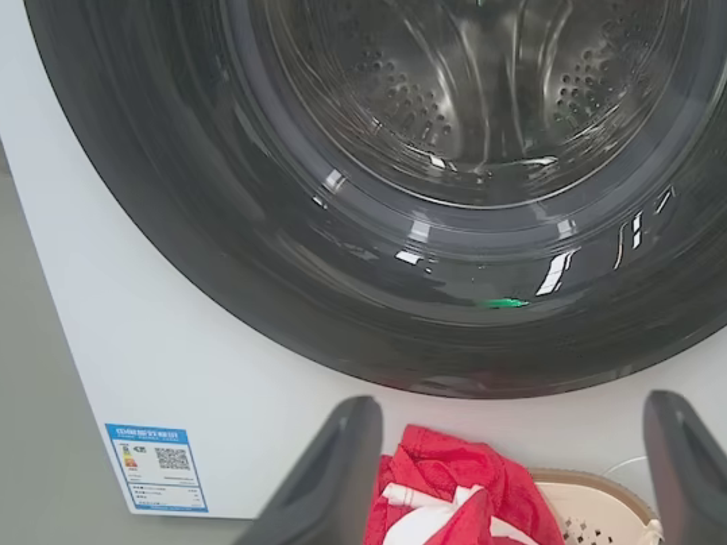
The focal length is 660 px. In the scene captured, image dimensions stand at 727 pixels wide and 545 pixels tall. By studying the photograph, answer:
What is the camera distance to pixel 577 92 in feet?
1.367

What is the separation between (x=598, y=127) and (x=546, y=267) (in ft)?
0.327

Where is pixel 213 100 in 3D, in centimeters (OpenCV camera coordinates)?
(-8.6, -10.3, 42.8)

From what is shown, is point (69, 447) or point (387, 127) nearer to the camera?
point (387, 127)

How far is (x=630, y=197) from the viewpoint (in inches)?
16.60

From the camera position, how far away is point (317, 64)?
0.438 meters

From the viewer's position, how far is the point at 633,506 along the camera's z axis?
1.545 ft

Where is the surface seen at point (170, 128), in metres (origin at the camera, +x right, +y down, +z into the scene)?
(-0.110, -0.084, 0.424)

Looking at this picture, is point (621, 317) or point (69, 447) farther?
point (69, 447)

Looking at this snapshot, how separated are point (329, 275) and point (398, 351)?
7.0cm

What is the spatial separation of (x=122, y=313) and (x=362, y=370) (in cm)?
18.4

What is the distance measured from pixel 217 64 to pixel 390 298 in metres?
0.177

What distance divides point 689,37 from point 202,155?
0.302 metres

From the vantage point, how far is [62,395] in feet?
2.698

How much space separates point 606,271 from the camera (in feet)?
1.371

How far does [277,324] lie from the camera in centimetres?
46.8

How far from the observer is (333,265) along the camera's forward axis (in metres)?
0.451

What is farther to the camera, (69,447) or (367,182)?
(69,447)

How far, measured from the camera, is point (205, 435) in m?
0.581

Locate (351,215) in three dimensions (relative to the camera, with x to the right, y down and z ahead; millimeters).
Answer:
(-6, -38, 459)

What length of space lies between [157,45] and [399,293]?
20.3 centimetres
